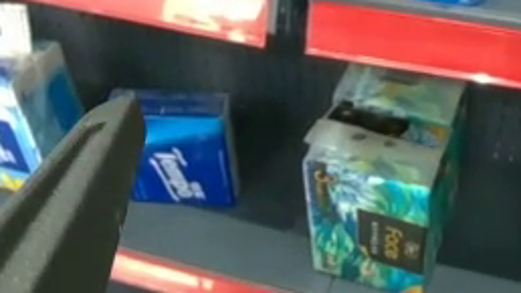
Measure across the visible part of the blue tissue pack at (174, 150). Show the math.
Actual size ≈ 13.9 cm
Edges: (174, 91), (174, 203)
Size in the image = 203 - 91 = 112 px
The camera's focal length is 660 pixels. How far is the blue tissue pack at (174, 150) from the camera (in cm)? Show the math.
Depth = focal length × actual size / size in the image = 660 × 13.9 / 112 = 81.9 cm
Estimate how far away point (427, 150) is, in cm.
62.9
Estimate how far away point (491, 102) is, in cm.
84.6
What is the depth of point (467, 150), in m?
0.896
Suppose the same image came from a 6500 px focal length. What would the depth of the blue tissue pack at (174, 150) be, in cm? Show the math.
Depth = focal length × actual size / size in the image = 6500 × 13.9 / 112 = 806.7 cm
